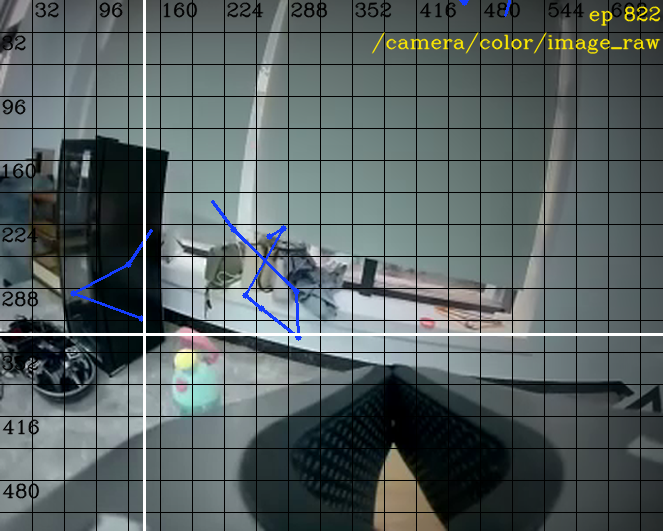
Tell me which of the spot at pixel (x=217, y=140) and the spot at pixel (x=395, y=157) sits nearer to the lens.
spot at pixel (x=395, y=157)
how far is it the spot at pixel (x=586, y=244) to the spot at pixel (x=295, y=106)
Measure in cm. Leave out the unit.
184
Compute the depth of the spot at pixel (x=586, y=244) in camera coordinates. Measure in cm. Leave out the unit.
102
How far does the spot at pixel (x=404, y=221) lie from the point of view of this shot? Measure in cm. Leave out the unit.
141
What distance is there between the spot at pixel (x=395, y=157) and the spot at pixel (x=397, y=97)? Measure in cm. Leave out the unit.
34
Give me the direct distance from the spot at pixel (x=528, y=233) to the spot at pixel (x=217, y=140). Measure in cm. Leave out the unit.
199
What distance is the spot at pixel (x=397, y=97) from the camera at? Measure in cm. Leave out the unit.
124
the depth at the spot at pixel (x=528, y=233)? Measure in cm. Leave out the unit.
124
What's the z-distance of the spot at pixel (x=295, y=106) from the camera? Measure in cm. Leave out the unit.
140
